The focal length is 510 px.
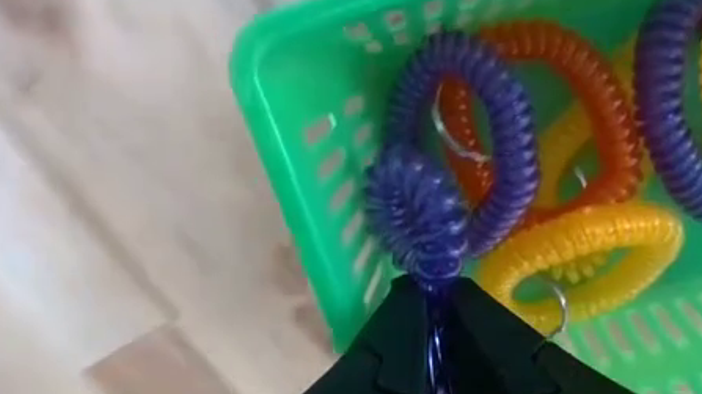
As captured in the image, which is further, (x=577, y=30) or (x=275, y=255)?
(x=275, y=255)

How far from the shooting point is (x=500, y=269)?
121 millimetres

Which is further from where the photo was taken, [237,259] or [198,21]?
[237,259]

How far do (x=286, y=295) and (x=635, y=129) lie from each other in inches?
4.26

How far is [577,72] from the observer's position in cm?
11.7

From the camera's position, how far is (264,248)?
155mm

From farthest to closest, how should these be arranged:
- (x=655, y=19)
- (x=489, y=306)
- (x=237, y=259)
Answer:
(x=237, y=259) → (x=655, y=19) → (x=489, y=306)

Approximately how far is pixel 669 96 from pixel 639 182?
0.071 ft

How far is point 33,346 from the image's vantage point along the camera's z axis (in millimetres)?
176

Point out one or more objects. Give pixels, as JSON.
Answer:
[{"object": "green basket", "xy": [336, 162]}]

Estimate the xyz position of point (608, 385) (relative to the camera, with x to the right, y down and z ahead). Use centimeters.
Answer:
(3.2, 2.4, 6.0)

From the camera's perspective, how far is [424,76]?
0.120 m

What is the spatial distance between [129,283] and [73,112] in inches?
2.12

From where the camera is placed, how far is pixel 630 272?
0.126 m

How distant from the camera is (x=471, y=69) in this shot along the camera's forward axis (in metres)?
0.112

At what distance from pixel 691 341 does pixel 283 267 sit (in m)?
0.125

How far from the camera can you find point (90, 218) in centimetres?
15.9

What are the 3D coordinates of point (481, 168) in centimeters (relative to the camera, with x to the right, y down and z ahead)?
(3.3, -0.7, 12.4)
